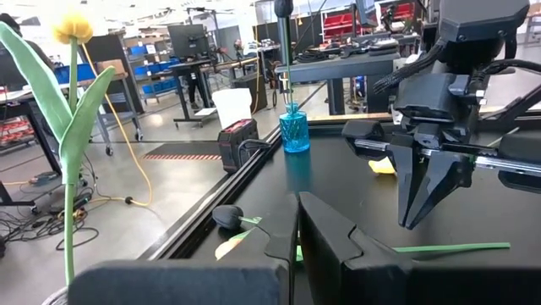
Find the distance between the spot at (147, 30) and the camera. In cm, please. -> 504.7 centimetres
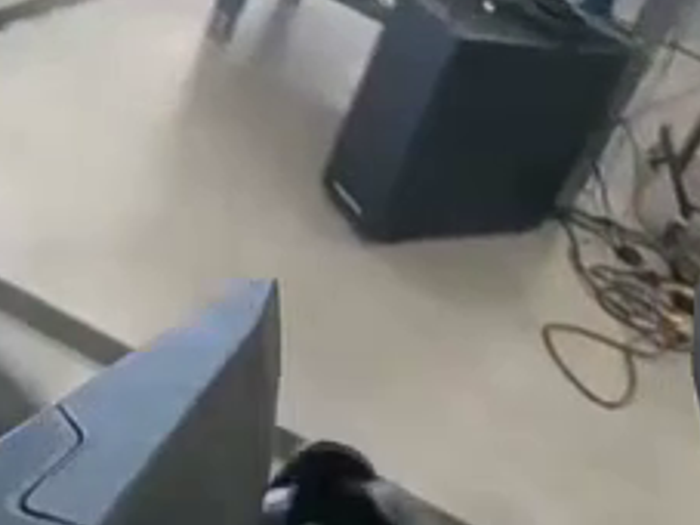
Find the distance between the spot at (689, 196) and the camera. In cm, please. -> 294.3 centimetres
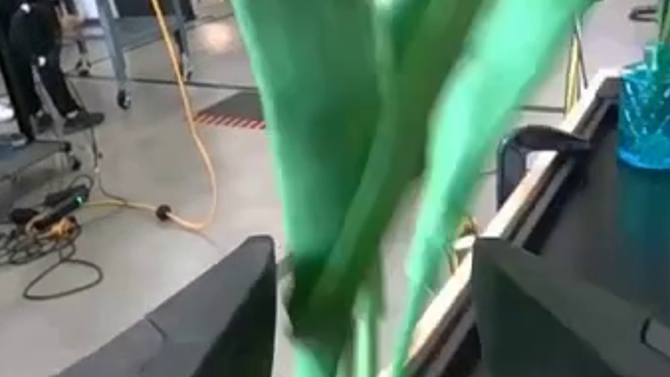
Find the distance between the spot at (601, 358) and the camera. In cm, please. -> 6.7 centimetres
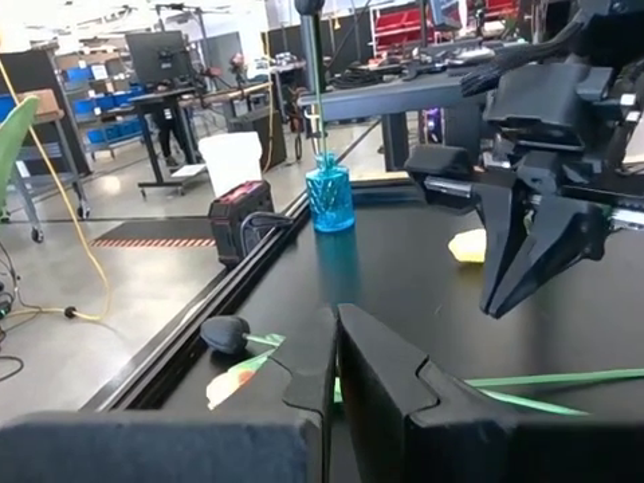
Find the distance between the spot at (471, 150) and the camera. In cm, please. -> 105.1 centimetres
